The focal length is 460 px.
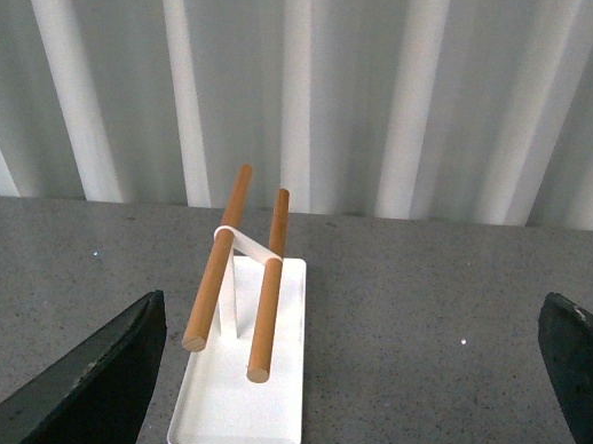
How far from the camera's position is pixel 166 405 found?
0.397 metres

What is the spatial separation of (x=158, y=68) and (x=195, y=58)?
0.078 meters

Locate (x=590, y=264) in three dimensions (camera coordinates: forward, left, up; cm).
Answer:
(59.5, -39.0, -5.7)

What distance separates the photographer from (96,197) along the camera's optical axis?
2.271 feet

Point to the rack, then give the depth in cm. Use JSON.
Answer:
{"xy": [244, 324], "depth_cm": 47.7}

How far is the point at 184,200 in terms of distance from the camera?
0.716 m

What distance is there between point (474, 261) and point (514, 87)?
232mm

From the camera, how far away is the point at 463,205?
0.694 m

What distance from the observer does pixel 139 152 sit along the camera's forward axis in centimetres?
67.9

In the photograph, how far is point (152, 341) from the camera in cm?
9.3

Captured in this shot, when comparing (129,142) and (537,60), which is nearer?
(537,60)

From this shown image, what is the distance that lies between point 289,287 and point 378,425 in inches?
7.50

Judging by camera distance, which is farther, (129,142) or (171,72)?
(129,142)

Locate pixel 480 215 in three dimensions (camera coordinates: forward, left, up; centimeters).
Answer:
(69.1, -28.1, 1.0)

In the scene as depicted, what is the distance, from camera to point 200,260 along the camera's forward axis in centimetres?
57.6

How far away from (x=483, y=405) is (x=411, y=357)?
76 millimetres

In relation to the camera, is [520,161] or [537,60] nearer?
[537,60]

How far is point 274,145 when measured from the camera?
25.74 inches
